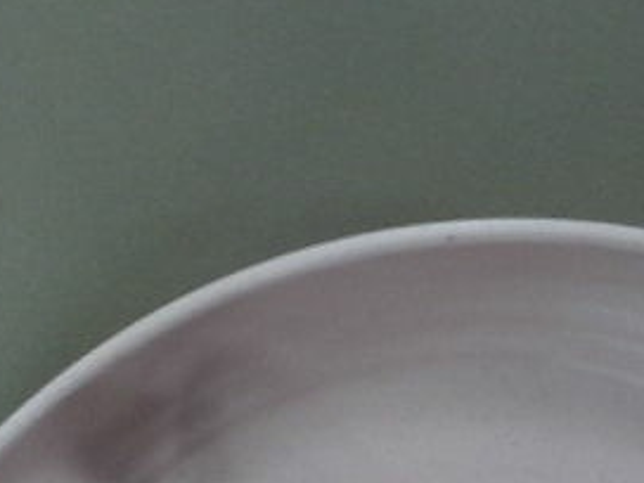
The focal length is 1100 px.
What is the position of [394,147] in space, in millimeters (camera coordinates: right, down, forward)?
(11, -15, 172)

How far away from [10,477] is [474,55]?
93 millimetres

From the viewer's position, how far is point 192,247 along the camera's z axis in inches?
6.74

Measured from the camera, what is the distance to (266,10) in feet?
0.56

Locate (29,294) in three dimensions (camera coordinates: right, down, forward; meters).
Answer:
(-0.046, 0.008, 0.170)

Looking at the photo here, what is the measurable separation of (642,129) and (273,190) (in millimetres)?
58

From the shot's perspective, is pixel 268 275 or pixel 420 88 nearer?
pixel 268 275

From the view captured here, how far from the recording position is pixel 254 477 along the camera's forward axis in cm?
16.3

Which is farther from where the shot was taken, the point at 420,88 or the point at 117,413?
the point at 420,88

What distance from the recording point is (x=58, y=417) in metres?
0.14

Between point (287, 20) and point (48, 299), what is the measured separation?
0.06 m

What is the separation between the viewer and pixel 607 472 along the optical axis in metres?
0.17

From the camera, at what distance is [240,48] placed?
171 mm

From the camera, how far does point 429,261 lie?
148mm

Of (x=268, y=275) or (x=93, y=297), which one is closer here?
(x=268, y=275)

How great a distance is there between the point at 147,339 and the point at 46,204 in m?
0.04

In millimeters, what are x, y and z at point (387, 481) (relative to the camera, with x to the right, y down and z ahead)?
(10, 36, 165)

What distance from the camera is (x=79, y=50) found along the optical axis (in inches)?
6.71

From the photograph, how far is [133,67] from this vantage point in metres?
0.17
